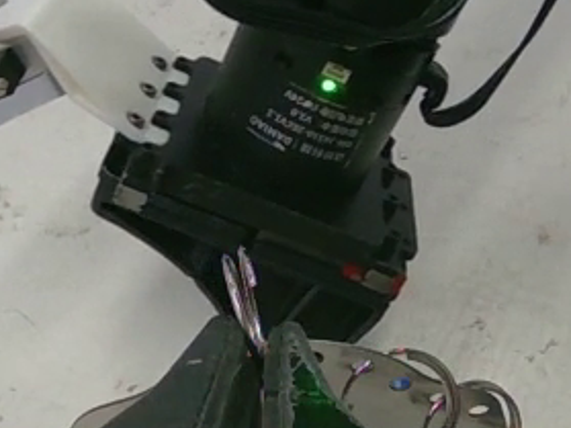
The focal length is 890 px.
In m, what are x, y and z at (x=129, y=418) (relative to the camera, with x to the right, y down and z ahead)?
(-0.017, 0.023, 0.097)

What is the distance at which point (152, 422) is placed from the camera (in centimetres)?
9.5

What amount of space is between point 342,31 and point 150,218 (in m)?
0.086

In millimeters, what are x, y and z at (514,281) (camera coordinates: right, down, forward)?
(98, 29, 376)

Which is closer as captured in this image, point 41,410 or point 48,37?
point 48,37

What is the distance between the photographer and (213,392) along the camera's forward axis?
0.344 feet

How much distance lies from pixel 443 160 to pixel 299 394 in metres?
0.337

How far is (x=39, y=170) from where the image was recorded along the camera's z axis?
0.461m

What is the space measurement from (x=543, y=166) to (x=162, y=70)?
21.4 centimetres

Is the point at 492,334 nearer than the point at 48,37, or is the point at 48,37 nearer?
the point at 48,37

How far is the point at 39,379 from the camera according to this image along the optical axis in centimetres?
37.1

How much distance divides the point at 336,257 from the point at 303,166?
30mm

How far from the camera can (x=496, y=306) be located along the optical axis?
36.9 cm

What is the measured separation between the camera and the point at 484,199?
0.410 meters

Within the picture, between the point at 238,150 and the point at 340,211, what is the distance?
0.037 metres

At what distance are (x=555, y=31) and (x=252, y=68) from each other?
29.3 centimetres

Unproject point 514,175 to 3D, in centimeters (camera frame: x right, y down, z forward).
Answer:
(10.9, -1.8, 41.9)

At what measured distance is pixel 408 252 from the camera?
0.280 metres

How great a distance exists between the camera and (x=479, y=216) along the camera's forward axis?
0.404m

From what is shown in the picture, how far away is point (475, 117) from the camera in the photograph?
1.470ft
